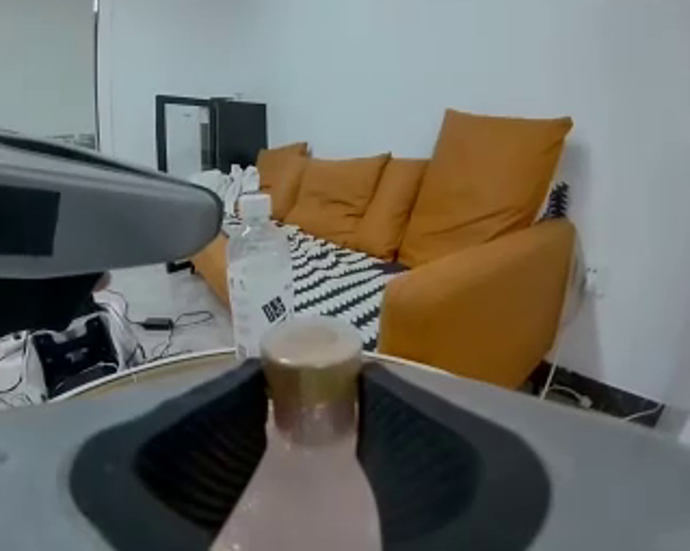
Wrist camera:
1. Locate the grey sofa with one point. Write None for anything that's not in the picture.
None
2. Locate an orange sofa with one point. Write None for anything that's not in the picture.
x=448, y=221
